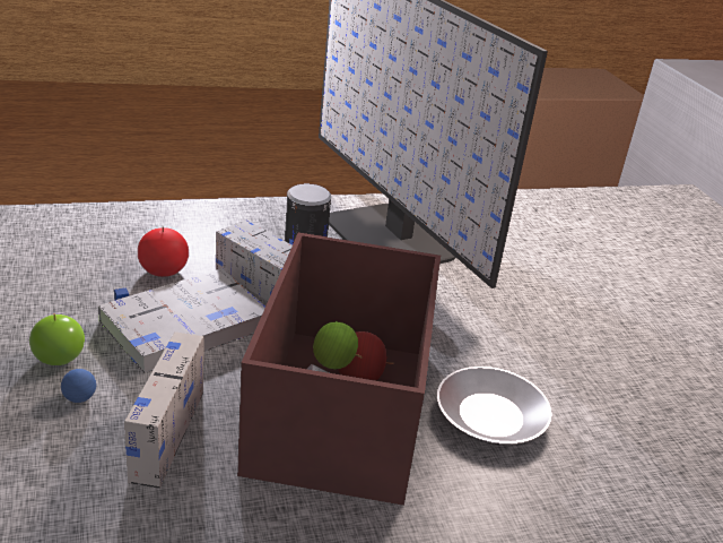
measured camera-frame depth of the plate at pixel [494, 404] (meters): 1.14
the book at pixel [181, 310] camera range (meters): 1.21
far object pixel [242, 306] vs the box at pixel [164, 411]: pixel [242, 306]
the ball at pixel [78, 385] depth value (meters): 1.04
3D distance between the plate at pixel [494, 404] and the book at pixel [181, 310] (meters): 0.47
